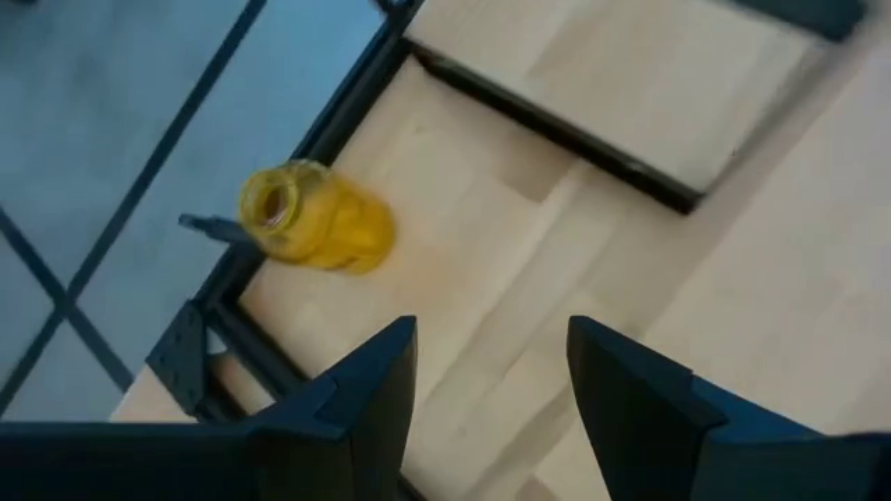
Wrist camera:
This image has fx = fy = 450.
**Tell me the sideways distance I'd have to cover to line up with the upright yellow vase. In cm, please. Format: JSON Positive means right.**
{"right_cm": -8.3}

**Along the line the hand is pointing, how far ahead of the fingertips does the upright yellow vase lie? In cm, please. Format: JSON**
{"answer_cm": 13.5}

